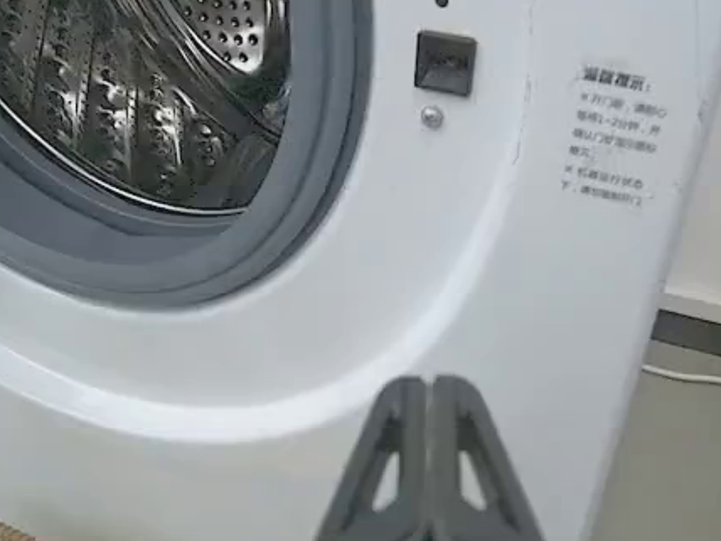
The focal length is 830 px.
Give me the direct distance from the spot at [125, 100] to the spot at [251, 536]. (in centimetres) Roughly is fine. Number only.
28
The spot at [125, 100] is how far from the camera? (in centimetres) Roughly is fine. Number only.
51
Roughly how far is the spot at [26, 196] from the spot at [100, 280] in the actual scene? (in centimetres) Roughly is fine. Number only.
9
